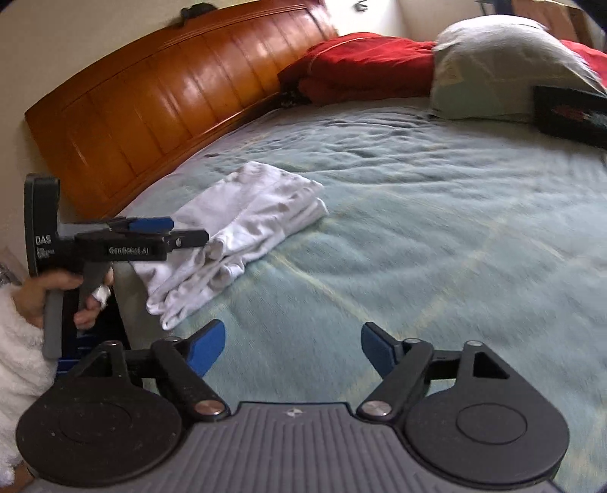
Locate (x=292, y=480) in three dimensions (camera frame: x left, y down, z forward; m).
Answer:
(0.000, 0.036, 0.037)

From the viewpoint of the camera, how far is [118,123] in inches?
29.61

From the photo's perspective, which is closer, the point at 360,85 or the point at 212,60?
the point at 360,85

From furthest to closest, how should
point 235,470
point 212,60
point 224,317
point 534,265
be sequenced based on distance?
point 212,60 → point 224,317 → point 534,265 → point 235,470

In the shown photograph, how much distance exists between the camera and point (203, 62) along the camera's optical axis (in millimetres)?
864

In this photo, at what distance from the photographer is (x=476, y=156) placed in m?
0.33

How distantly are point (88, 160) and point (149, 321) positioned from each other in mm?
774

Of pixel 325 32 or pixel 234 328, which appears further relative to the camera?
pixel 325 32

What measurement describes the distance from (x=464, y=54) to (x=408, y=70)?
20.1 cm

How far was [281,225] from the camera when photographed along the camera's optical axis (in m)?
0.32

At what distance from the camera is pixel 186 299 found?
28.6 cm

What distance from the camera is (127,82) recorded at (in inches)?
28.66

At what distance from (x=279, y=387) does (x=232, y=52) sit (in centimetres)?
122.2

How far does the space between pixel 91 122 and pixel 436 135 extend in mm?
1009

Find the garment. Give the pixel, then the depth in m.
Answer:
[242, 224], 0.325 m

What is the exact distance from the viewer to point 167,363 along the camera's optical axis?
0.246ft

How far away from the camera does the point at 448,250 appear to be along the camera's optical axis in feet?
0.75

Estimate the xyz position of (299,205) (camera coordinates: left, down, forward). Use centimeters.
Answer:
(-0.6, -6.3, 32.0)
